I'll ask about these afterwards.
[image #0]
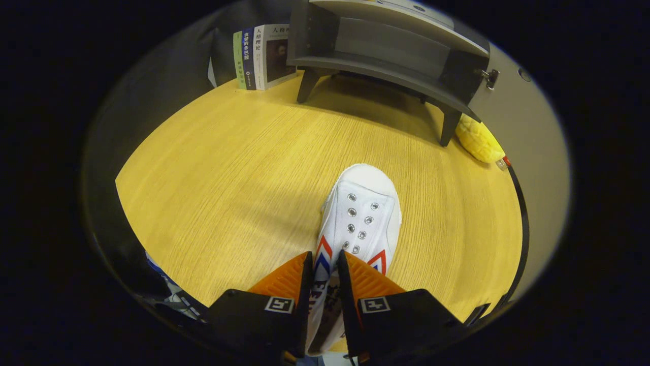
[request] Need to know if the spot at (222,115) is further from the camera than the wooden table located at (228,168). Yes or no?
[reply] Yes
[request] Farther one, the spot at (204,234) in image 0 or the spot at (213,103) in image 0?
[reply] Between the spot at (204,234) in image 0 and the spot at (213,103) in image 0, the more distant from the lens is the spot at (213,103) in image 0.
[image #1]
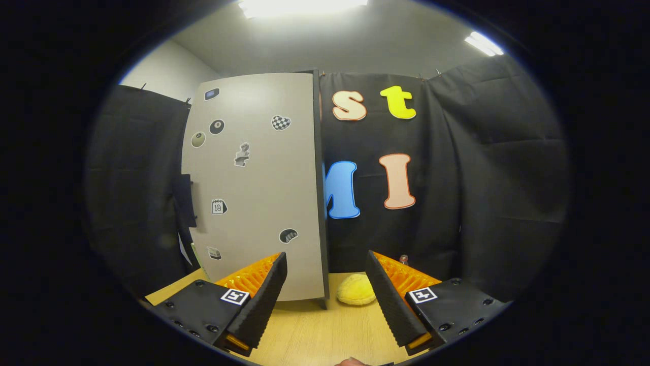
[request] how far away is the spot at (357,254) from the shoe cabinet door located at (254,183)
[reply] In the real scene, the shoe cabinet door located at (254,183) and the spot at (357,254) are separated by 0.663 m, point to point.
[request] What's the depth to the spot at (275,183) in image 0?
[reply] The depth of the spot at (275,183) in image 0 is 0.177 m.
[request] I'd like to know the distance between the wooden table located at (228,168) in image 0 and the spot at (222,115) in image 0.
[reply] Between the wooden table located at (228,168) in image 0 and the spot at (222,115) in image 0, the distance is 0.168 m.
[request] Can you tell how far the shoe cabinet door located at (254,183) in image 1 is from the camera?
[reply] The distance between the lens and the shoe cabinet door located at (254,183) in image 1 is 0.358 m.
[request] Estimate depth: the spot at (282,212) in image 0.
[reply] Measured from the camera, the spot at (282,212) in image 0 is 0.162 m away.
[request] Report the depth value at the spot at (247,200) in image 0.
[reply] In camera coordinates, the spot at (247,200) in image 0 has a depth of 0.165 m.
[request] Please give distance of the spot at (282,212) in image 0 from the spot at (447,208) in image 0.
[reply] The actual distance between the spot at (282,212) in image 0 and the spot at (447,208) in image 0 is close to 0.202 m.
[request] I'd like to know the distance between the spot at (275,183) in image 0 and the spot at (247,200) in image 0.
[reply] The Euclidean distance from the spot at (275,183) in image 0 to the spot at (247,200) in image 0 measures 0.039 m.
